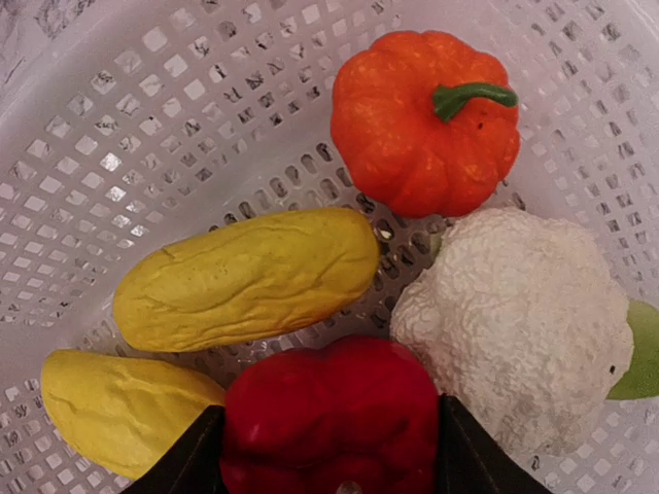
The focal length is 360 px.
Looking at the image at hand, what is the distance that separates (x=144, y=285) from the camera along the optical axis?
0.404 ft

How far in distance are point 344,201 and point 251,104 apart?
63 millimetres

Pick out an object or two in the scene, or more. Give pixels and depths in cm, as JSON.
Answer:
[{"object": "cauliflower", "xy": [515, 320], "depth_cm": 9.6}, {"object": "red pepper", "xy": [332, 417], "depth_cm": 7.9}, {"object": "basket", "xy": [155, 124], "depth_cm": 11.3}]

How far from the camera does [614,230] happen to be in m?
0.13

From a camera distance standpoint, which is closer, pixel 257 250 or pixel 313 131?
pixel 257 250

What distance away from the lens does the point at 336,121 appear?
0.13m

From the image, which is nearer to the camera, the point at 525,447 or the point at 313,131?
the point at 525,447

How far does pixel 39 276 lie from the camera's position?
125mm

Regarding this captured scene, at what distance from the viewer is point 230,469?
0.07 metres

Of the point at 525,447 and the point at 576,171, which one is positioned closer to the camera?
the point at 525,447

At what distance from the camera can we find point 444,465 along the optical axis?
8.2 centimetres

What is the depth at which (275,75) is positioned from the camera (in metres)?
0.13

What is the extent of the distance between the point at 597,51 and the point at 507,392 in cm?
12.9

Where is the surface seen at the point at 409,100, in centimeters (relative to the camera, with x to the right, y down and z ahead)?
(3.1, -5.0, 11.4)

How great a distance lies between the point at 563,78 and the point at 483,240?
8.5cm

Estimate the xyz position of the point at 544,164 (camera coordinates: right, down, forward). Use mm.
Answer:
(113, -41, 153)

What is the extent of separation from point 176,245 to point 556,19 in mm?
177

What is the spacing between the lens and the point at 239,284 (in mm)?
119
